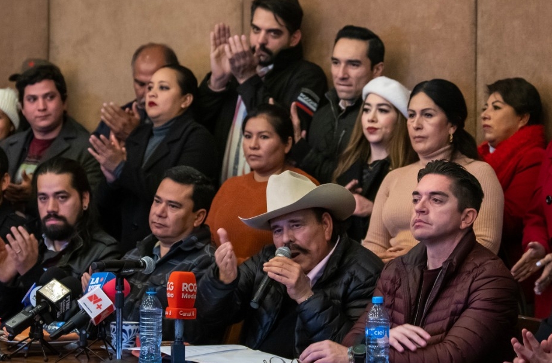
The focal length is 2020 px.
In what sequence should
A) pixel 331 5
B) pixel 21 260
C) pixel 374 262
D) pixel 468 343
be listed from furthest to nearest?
pixel 331 5
pixel 21 260
pixel 374 262
pixel 468 343

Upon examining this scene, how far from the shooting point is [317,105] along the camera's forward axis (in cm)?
1023

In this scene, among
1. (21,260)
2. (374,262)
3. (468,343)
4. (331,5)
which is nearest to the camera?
(468,343)

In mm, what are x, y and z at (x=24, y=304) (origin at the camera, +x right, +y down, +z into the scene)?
(-1074, 526, 8650)

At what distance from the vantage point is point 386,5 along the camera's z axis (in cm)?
1082

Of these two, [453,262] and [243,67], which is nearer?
[453,262]

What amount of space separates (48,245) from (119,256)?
22.7 inches

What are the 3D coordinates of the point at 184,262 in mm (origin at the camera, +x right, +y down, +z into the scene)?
(-368, 325, 8140)

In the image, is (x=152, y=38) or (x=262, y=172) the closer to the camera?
(x=262, y=172)

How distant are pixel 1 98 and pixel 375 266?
16.9ft

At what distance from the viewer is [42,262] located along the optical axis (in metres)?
9.06

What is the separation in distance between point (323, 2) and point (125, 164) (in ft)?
5.72

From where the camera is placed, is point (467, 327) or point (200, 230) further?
point (200, 230)

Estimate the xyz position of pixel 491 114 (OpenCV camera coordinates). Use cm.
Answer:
(99, -31, 933)

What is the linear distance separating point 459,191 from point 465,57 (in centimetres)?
378

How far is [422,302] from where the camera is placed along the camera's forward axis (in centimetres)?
648

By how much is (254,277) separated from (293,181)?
0.42 m

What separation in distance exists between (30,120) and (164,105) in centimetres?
149

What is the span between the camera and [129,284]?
24.3 feet

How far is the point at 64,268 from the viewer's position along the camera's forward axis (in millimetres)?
8886

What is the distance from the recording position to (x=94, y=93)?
1313 centimetres

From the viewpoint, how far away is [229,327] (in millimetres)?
8084

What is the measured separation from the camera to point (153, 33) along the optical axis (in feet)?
41.5
